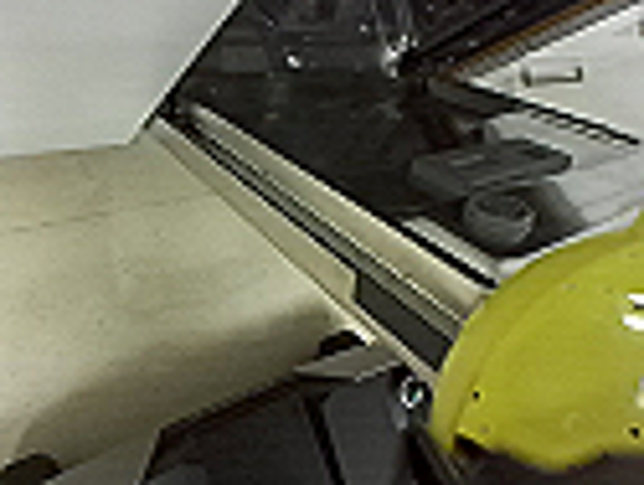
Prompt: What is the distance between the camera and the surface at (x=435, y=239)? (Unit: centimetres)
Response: Roughly 34.1 cm.

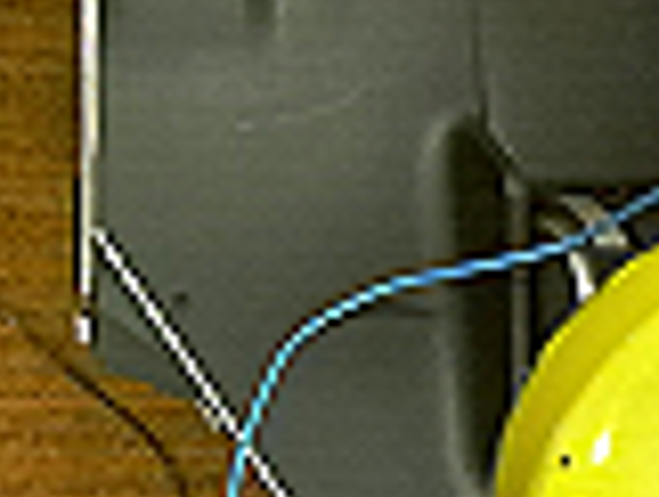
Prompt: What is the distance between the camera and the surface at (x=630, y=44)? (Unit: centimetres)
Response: Roughly 51.5 cm.

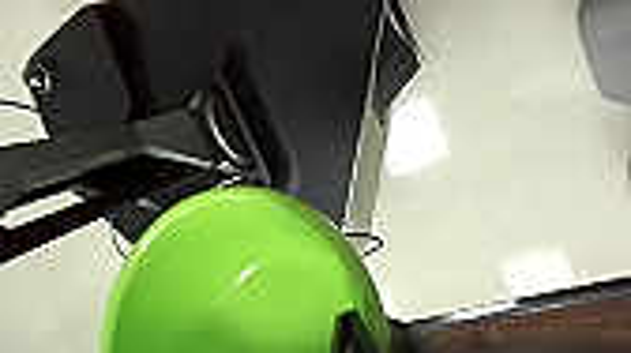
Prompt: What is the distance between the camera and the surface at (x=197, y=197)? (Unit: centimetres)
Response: Roughly 17.4 cm.

